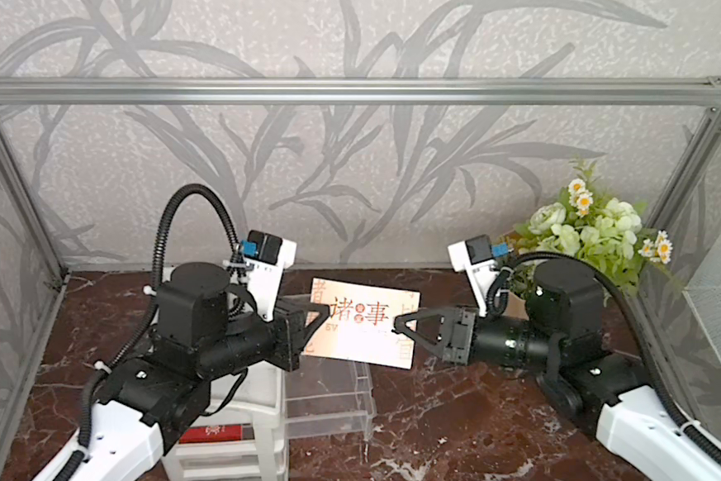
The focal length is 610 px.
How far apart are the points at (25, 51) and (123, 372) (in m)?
0.645
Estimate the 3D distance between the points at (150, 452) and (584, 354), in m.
0.439
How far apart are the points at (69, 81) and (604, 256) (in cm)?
84.8
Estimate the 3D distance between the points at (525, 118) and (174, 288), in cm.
74.2
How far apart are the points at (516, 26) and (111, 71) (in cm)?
62.5
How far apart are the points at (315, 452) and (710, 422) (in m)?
0.693
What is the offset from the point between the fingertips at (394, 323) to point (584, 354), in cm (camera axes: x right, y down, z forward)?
18.3, 3.1, -11.0
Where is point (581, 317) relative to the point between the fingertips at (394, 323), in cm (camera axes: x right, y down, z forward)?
16.7, -0.6, -14.1
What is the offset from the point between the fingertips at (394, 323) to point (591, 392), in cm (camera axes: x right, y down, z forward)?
16.7, 6.5, -16.2
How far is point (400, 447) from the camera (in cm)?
98.3
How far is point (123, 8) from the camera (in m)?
0.886
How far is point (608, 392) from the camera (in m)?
0.574
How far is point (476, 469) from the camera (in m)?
0.954
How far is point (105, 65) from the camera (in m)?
0.946
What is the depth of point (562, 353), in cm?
61.5
